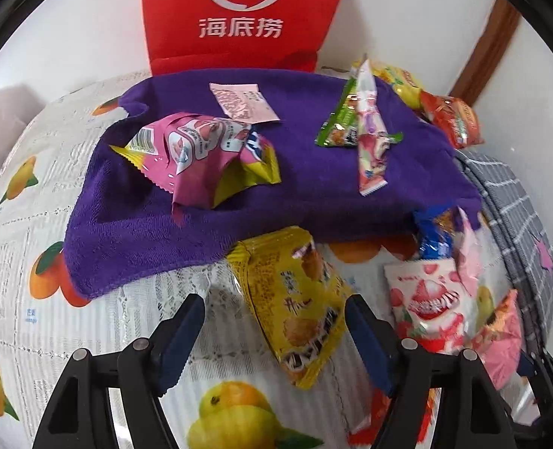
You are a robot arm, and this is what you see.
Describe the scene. A dark two-fingered gripper reaches toward a shiny yellow packet on a white cloth printed with orange fruit. Behind it is a purple fabric item with several colorful wrapped packets on it. More packets lie to the right, and something red with white markings stands at the back.
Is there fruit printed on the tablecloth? Yes, the tablecloth has fruit printed on it.
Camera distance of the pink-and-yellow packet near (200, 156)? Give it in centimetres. 10.2
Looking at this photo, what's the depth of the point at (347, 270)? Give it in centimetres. 14.8
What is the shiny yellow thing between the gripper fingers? A yellow wrapped packet
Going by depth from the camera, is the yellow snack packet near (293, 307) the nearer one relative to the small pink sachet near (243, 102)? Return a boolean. True
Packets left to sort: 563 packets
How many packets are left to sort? 563 packets
